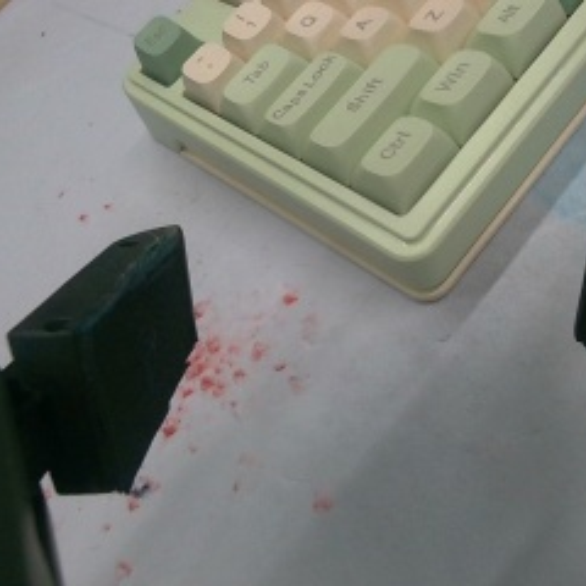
how far away is the keyboard at [387, 113] from the Ctrl key at [413, 150]
Answer in inches.
0.7in
Quick check: width of the Ctrl key at [413, 150] (inches)?
0.9in
Find the depth of the Ctrl key at [413, 150]. Answer in inches.
4.9in
